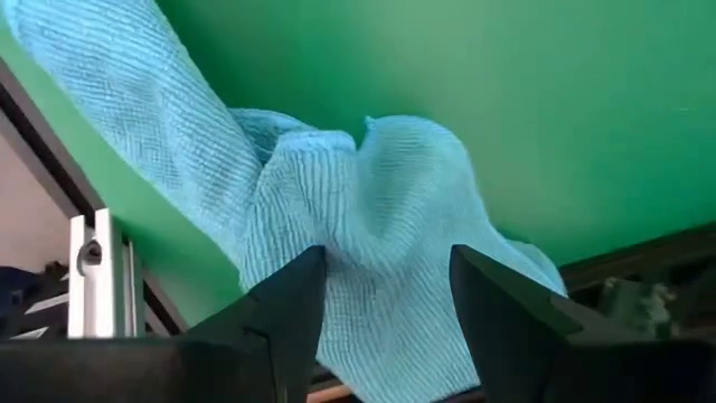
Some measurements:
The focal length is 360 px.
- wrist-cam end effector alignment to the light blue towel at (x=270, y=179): left by 1.5 inches, up by 0.9 inches
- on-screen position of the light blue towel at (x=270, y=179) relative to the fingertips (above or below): above
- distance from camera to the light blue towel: 4.6 inches
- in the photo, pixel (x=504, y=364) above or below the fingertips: below
